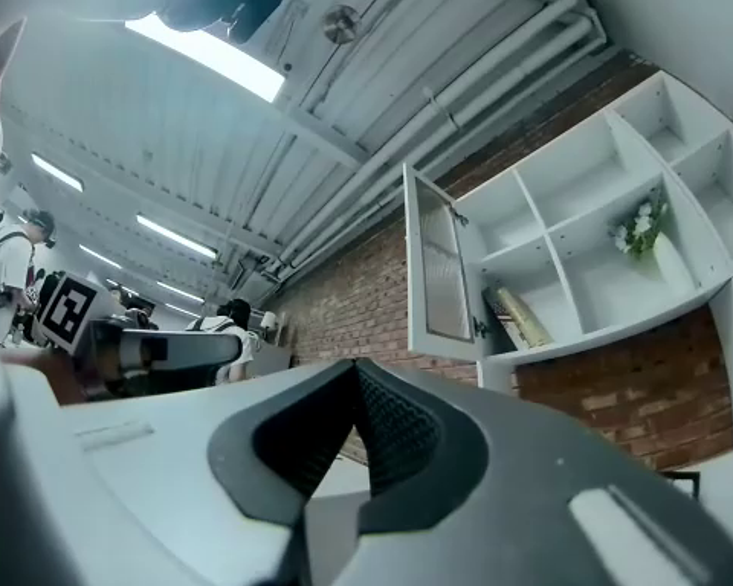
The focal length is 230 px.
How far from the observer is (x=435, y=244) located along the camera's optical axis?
69.1 centimetres

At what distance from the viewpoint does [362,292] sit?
1.870 m

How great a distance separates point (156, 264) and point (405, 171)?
5.782 m

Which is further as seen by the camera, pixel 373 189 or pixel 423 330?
pixel 373 189

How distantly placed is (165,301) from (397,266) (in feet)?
19.177

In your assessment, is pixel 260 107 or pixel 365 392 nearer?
pixel 365 392

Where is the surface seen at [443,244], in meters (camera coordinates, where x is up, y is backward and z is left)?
(0.152, -0.720, -0.253)

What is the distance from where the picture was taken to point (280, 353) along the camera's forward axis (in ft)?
7.863

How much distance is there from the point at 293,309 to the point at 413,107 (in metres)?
2.599

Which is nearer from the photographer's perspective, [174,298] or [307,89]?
[307,89]

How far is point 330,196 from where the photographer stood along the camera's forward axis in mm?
2235

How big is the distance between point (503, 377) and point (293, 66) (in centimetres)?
208.8

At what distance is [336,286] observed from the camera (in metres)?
2.261

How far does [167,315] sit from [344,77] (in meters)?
6.131

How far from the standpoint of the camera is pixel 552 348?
51.0 cm

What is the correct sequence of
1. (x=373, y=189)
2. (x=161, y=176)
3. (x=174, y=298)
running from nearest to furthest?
(x=373, y=189) → (x=161, y=176) → (x=174, y=298)

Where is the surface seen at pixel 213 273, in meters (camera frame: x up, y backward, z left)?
(0.287, -4.065, 3.038)

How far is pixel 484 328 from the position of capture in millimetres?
727

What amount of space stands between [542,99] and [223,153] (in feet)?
8.637

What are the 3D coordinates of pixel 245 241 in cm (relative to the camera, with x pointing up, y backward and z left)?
(65.6, -286.0, 165.9)

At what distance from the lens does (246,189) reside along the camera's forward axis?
7.204 ft

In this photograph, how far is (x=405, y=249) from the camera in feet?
5.296

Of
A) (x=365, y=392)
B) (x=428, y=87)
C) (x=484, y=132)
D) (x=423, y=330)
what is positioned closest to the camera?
(x=365, y=392)
